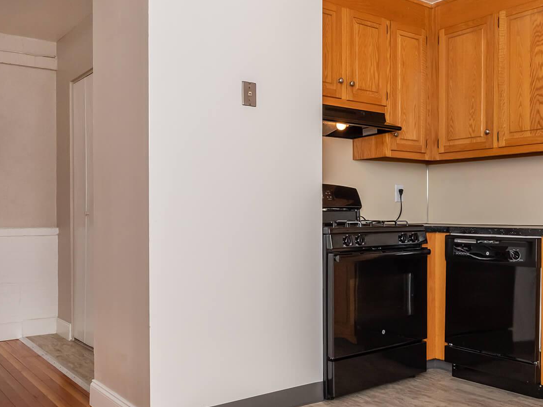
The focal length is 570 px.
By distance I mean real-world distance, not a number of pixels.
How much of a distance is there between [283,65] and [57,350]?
2.92 metres

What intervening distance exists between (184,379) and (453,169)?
2.81 m

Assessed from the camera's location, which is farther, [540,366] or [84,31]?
[84,31]

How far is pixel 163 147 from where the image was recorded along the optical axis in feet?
9.03

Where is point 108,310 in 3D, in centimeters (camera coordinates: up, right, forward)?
(-59, -88, 315)

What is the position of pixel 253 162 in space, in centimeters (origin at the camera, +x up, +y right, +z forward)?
(21, -9, 305)

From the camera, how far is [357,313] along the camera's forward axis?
10.8 feet

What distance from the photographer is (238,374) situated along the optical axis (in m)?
2.95

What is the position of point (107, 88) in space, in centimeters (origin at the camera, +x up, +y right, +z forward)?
(62, -88, 320)

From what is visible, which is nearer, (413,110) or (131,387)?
(131,387)

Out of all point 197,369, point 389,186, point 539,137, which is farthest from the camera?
point 389,186

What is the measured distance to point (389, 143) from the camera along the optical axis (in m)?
4.07

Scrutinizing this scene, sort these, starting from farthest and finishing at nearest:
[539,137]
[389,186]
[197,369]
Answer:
[389,186] → [539,137] → [197,369]

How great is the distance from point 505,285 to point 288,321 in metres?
1.34

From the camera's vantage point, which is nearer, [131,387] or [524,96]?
[131,387]

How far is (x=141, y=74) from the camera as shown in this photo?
9.17 feet

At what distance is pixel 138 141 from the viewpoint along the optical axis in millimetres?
2820

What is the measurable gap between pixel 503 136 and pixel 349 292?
1.60 m

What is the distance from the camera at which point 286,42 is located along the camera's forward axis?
3.21 m

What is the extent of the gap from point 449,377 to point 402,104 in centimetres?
195

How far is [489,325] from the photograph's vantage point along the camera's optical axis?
339 centimetres

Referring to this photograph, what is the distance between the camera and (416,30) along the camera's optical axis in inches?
166

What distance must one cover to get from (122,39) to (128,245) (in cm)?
106
